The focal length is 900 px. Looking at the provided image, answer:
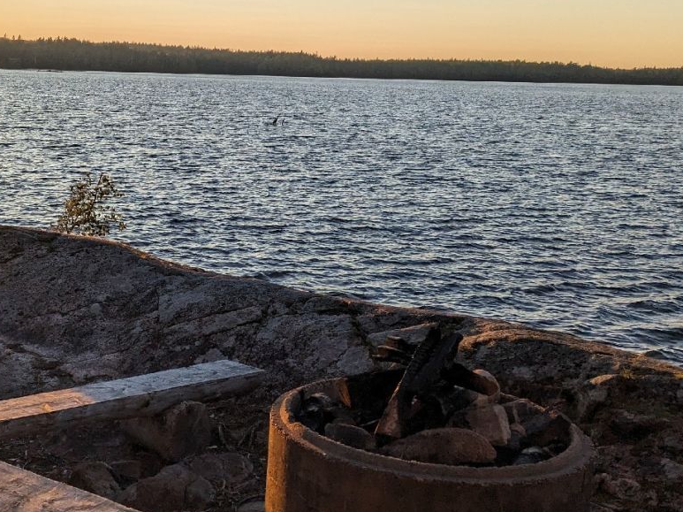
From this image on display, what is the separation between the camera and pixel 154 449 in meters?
5.86

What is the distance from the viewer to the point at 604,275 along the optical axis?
71.9 ft

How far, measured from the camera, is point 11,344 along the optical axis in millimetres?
7937

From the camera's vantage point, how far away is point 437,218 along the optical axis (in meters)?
29.3

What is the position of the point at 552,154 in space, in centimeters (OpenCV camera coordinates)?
(1207, -593, 5363)

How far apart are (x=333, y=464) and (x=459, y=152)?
165ft

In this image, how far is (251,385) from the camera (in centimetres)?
622

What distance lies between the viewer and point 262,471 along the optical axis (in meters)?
5.65

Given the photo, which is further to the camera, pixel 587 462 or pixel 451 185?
pixel 451 185

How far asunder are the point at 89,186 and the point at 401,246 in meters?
9.32

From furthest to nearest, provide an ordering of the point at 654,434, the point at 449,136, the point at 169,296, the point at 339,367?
the point at 449,136, the point at 169,296, the point at 339,367, the point at 654,434

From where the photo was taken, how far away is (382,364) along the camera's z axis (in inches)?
234

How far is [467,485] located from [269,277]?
15.9 metres

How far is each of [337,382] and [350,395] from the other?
0.12 meters

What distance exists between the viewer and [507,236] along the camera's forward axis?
86.5 feet

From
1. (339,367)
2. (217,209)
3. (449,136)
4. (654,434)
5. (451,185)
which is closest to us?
(654,434)

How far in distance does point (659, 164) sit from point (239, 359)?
46380mm

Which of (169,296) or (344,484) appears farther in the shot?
(169,296)

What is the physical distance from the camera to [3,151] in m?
41.1

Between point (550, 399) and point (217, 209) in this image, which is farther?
point (217, 209)

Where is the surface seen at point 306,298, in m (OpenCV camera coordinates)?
(-0.29, 0.34, 7.27)

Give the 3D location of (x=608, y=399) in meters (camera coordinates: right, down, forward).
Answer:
(1.60, 0.86, 5.73)

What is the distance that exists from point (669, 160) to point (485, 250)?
104 ft
